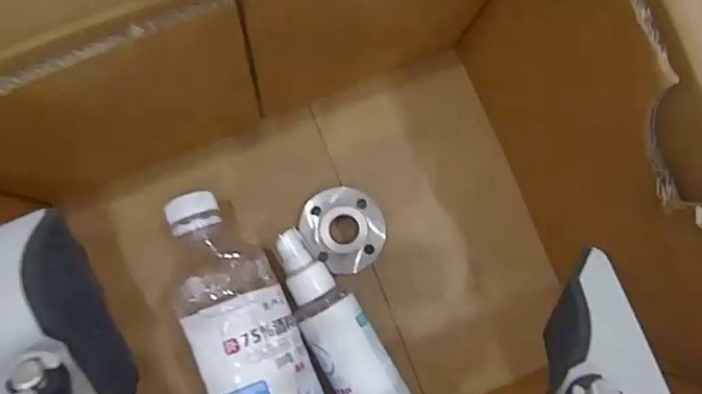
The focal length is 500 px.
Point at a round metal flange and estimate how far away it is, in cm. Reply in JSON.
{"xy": [341, 225], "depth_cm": 31.3}
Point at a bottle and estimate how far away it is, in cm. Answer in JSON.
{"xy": [351, 355], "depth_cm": 28.5}
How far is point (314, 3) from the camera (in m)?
0.20
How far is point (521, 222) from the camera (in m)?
0.34
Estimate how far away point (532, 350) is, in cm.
32.9
